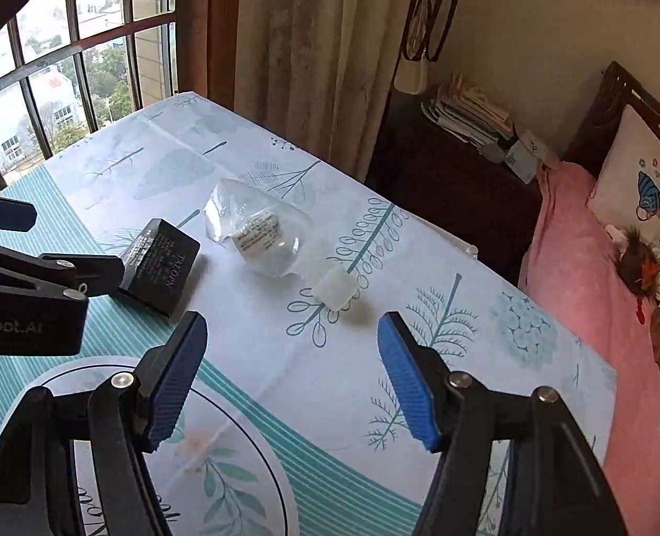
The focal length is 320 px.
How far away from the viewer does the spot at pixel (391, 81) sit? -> 75.9 cm
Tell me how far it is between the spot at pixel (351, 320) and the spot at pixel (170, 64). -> 70.5 cm
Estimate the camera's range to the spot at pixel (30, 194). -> 21.6 cm
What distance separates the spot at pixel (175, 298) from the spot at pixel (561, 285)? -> 70.2 cm
